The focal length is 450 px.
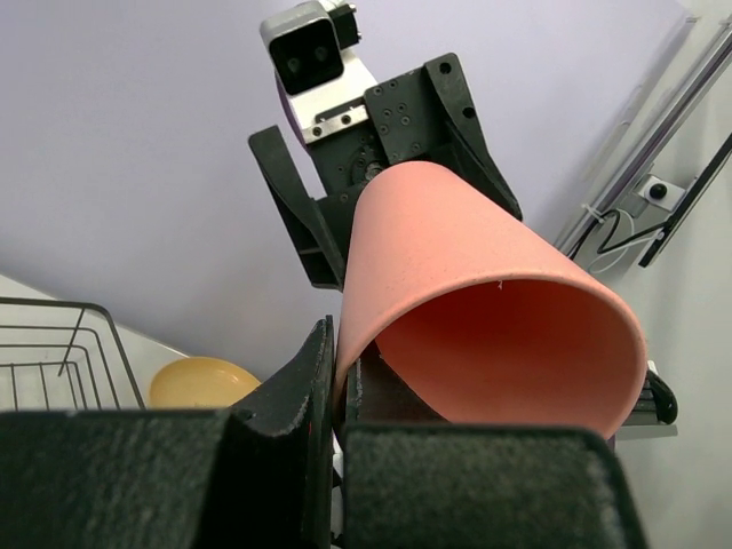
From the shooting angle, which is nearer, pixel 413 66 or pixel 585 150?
pixel 413 66

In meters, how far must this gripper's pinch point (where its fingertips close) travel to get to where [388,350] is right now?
0.04

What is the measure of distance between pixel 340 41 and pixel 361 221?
0.15 m

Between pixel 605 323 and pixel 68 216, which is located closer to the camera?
pixel 605 323

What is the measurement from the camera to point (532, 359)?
160mm

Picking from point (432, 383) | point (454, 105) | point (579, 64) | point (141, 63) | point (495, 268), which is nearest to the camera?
point (495, 268)

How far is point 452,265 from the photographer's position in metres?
0.11

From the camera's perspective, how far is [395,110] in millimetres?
279

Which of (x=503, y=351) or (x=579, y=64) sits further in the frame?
(x=579, y=64)

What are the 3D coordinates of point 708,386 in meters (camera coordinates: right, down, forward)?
(0.797, 0.251, 1.024)

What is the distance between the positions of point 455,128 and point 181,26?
0.55 m

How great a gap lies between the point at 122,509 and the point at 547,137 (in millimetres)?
823

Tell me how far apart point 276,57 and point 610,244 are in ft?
1.94

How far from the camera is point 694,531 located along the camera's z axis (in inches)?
47.12

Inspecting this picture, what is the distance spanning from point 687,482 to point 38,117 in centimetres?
159.3

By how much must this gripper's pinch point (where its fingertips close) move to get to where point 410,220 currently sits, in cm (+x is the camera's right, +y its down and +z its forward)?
(2.1, -3.6, -0.3)

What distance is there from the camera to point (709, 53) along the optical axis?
0.64m

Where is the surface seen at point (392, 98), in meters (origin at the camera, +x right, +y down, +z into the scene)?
(0.018, -0.111, 0.277)

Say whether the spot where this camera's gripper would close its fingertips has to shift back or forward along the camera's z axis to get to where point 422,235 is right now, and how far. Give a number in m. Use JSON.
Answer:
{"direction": "back", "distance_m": 0.019}

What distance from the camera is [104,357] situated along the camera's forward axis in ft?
2.24

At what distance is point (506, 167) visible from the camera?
755 mm

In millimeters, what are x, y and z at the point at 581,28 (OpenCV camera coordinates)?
(339, -389, 689)

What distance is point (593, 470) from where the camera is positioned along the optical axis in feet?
0.10

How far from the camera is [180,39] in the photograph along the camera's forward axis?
2.066 feet

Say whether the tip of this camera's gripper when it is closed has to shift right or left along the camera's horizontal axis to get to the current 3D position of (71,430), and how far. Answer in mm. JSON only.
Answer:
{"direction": "left", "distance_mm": 16}

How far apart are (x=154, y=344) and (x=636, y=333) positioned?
2.588 ft

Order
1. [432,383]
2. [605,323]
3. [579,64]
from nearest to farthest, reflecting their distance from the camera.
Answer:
1. [605,323]
2. [432,383]
3. [579,64]
